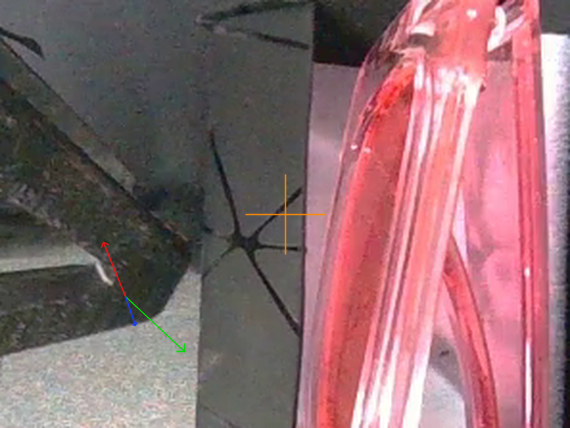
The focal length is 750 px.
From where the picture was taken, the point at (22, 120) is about 93 millimeters away.
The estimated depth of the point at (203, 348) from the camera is 111 millimeters.
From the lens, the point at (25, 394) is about 152 millimeters away.
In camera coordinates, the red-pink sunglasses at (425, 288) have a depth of 91 millimeters.
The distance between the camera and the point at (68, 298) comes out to 116 millimeters.
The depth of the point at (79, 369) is 149 millimeters.
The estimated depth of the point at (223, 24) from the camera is 118 millimeters.
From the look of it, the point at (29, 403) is 152 millimeters from the camera.
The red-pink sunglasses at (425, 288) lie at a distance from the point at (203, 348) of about 37 millimeters.
